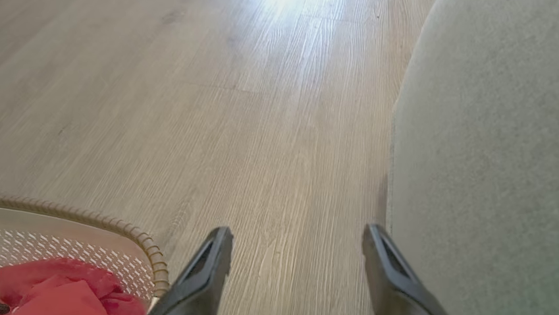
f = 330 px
- how far between point column 234, row 70 and point column 363, row 120
[centimeters] Tell me briefly.
- 26.9 cm or so.
- how far between point column 286, row 65 and point column 103, row 166
[centimeters] Tell me briefly.
- 37.9 cm or so.
- how far between point column 151, row 98 and point column 16, row 230
[centimeters] Tell me briefly.
- 35.9 cm or so.
